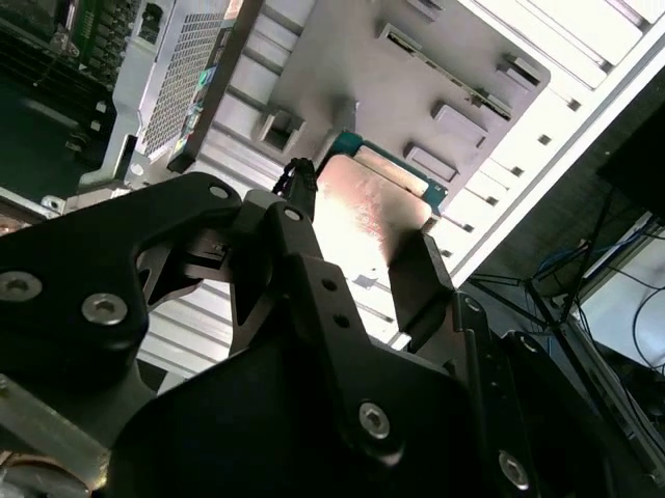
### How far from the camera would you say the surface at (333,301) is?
Roughly 8 cm from the viewpoint.

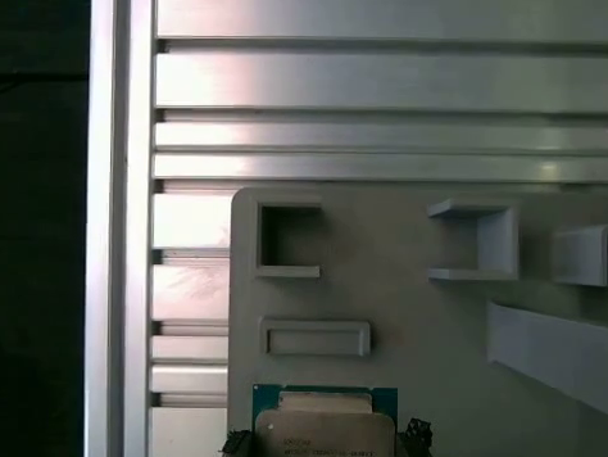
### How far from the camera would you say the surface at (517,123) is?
Roughly 29 cm from the viewpoint.

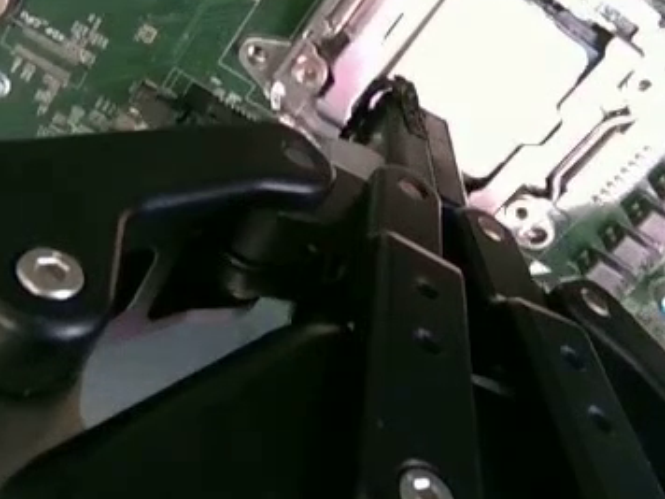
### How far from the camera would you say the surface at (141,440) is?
Roughly 7 cm from the viewpoint.

